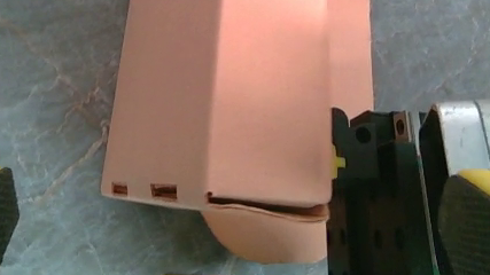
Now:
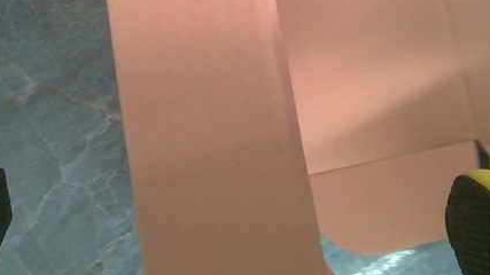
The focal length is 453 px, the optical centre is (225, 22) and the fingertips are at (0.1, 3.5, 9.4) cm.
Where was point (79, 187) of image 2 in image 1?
[6, 134]
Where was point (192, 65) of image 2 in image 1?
[275, 11]
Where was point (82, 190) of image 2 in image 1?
[7, 139]
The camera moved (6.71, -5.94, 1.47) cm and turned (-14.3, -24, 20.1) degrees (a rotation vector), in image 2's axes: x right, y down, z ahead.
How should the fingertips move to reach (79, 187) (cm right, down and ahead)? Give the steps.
Same point in image 1: (6, 134)
Lens distortion: small
Without the rotation = (6, 134) rotated by (14.3, 24, -20.1) degrees = (238, 44)
Parallax in x = 238 - 79 = 159 px
Pixels from centre = 238 - 225 = 13 px
Depth = (focal length * move right - pixels from centre * move ahead) / parallax = (453 * 6.71 - 13 * 1.47) / 159 = (3039.63 - 19.11) / 159 = 3020.52 / 159 = 19.0 cm
Right of the camera = (x - centre x) * depth / focal length = (79 - 225) * 19.0 / 453 = -6.1 cm
Down from the camera = (y - centre y) * depth / focal length = (187 - 22) * 19.0 / 453 = 6.9 cm
Offset = (right, down, depth) - fingertips = (-6.1, 6.9, 19.0) - (0.1, 3.5, 9.4) = (-6.2, 3.4, 9.6) cm
Between the fingers? no
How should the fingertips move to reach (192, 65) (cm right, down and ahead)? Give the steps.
Same point in image 1: (275, 11)
Lens distortion: small
Without the rotation = (275, 11) rotated by (14.3, 24, -20.1) degrees = (463, -173)
Parallax in x = 463 - 192 = 271 px
Pixels from centre = 463 - 225 = 238 px
Depth = (focal length * move right - pixels from centre * move ahead) / parallax = (453 * 6.71 - 238 * 1.47) / 271 = (3039.63 - 349.86) / 271 = 2689.77 / 271 = 9.9 cm
Right of the camera = (x - centre x) * depth / focal length = (192 - 225) * 9.9 / 453 = -0.7 cm
Down from the camera = (y - centre y) * depth / focal length = (65 - 22) * 9.9 / 453 = 0.9 cm
Offset = (right, down, depth) - fingertips = (-0.7, 0.9, 9.9) - (0.1, 3.5, 9.4) = (-0.8, -2.6, 0.5) cm
Between the fingers? no
